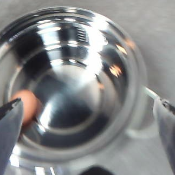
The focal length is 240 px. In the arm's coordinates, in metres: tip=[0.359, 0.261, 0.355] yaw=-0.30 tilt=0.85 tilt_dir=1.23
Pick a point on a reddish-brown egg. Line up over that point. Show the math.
Reddish-brown egg: pixel (28, 107)
Spot straight below the gripper: (84, 155)
Offset right in the picture ≈ -0.088 m
Offset up in the picture ≈ 0.075 m
Picture right, in the arm's axes = (cos(yaw), sin(yaw)) = (cos(-0.30), sin(-0.30)) = (0.955, -0.296)
Picture up, in the arm's axes = (-sin(yaw), cos(yaw)) = (0.296, 0.955)
Move = offset right * picture right + offset up * picture up = -0.088 * (0.955, -0.296) + 0.075 * (0.296, 0.955) = (-0.062, 0.098) m
New position = tip + move = (0.359, 0.261) + (-0.062, 0.098) = (0.297, 0.359) m
Distance to move = sqrt((-0.062)^2 + 0.098^2) = 0.116 m
Lined up before the move (within 0.02 m)? 0.116 >= 0.02, so no
